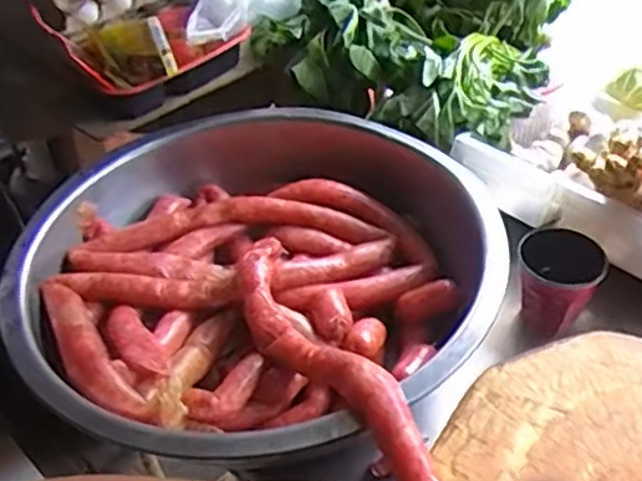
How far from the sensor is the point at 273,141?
0.843 m

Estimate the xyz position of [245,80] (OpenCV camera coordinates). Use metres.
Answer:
(-0.093, -0.200, 0.892)

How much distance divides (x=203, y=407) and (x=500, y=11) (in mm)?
662

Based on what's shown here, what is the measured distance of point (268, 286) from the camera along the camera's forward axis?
67.7cm

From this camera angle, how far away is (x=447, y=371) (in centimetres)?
54.9

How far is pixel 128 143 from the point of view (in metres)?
0.799

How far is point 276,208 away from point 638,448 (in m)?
0.431

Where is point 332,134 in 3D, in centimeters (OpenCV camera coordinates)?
(1.4, -12.5, 84.4)

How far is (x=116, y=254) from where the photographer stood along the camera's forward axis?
2.352 ft

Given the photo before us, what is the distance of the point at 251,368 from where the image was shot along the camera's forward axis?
62.9 cm

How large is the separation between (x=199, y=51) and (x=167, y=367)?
41.2 centimetres

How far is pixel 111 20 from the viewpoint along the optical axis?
888 millimetres

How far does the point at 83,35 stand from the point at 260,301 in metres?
0.446

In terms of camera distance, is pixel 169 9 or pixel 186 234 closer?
pixel 186 234

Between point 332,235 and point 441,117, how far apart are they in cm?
18.3

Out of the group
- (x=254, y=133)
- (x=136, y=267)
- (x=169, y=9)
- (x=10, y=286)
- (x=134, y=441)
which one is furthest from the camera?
(x=169, y=9)

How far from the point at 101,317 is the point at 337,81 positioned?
0.407m

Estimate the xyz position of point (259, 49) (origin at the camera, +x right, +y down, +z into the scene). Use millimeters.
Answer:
(-76, -237, 886)

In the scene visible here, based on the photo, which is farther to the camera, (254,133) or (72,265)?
(254,133)

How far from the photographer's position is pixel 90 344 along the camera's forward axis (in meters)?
0.603

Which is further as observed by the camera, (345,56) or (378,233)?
(345,56)

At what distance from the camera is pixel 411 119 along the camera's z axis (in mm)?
825

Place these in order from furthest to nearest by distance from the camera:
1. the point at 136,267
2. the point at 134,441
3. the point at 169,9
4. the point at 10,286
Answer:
the point at 169,9 → the point at 136,267 → the point at 10,286 → the point at 134,441
